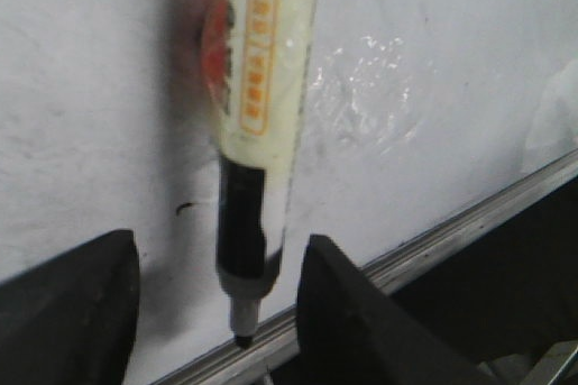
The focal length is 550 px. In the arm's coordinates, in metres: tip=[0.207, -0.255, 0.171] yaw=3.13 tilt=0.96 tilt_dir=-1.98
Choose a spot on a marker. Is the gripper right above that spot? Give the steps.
Marker: at (269, 37)
Going straight down, the gripper lands at: (217, 273)
Error right in the image ≈ -0.018 m, after correcting for the viewing angle (in raw pixels, the point is right of the landing spot)
Error up in the image ≈ 0.027 m
Image right, in the arm's axes = (cos(yaw), sin(yaw)) = (cos(3.13), sin(3.13)) = (-1.000, 0.012)
Image up, in the arm's axes = (-sin(yaw), cos(yaw)) = (-0.012, -1.000)
Move = error right · image right + error up · image up = -0.018 · (-1.000, 0.012) + 0.027 · (-0.012, -1.000) = (0.018, -0.027) m
Target = tip + move = (0.207, -0.255) + (0.018, -0.027) = (0.225, -0.282) m
Length of the move = √(0.018² + (-0.027)²) = 0.032 m
Lined up (within 0.02 m)? 0.032 ≥ 0.02, so no
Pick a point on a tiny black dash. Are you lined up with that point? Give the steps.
Tiny black dash: at (185, 205)
Going straight down, the gripper lands at: (217, 273)
Error right in the image ≈ 0.000 m
Error up in the image ≈ 0.020 m
Image right, in the arm's axes = (cos(yaw), sin(yaw)) = (cos(3.13), sin(3.13)) = (-1.000, 0.012)
Image up, in the arm's axes = (-sin(yaw), cos(yaw)) = (-0.012, -1.000)
Move = error right · image right + error up · image up = 0.000 · (-1.000, 0.012) + 0.020 · (-0.012, -1.000) = (0.000, -0.020) m
Target = tip + move = (0.207, -0.255) + (0.000, -0.020) = (0.207, -0.275) m
Length of the move = √(0.000² + (-0.020)²) = 0.02000 m
Lined up (within 0.02 m)? 0.02000 ≥ 0.02, so no
